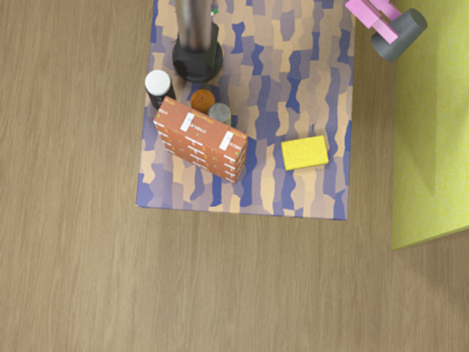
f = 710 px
Input: Work out how far the cup at [406, 34] is from the sponge at [304, 152].
Options: 0.42m | 0.20m | 0.90m | 1.93m
Output: 0.42m
Input: The cup at [406, 34]: more than 1m from the lens or not?
Options: Yes | No
Output: Yes
Input: Report the depth value at the spot at pixel [384, 316].
Options: 2.33m | 1.38m
Output: 2.33m
